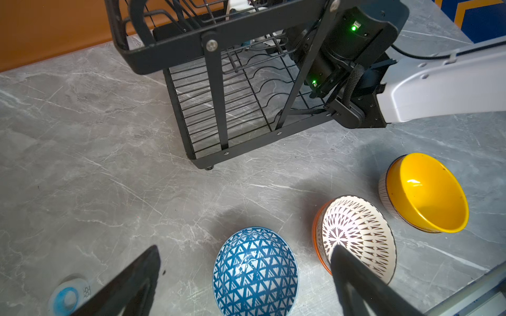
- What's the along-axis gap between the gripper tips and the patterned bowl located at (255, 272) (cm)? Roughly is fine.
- The patterned bowl located at (255, 272) is 11 cm ahead.
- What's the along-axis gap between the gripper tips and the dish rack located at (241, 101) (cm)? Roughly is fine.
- The dish rack located at (241, 101) is 33 cm ahead.
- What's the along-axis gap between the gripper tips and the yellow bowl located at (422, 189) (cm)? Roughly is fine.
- The yellow bowl located at (422, 189) is 18 cm ahead.
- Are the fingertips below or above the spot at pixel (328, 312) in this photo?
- In the photo, the fingertips are above the spot at pixel (328, 312).
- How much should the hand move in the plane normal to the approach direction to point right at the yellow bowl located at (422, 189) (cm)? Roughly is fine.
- To line the gripper up with the yellow bowl located at (422, 189) in its own frame, it should move 30 cm right and 10 cm down.
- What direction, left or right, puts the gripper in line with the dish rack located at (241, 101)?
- Left.
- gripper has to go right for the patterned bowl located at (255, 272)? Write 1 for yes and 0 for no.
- 1
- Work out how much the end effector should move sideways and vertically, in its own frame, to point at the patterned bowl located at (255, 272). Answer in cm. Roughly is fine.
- The alignment correction needed for the patterned bowl located at (255, 272) in the gripper frame is 1 cm right and 19 cm down.
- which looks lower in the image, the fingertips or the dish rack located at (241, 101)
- In the image, the fingertips appear lower than the dish rack located at (241, 101).
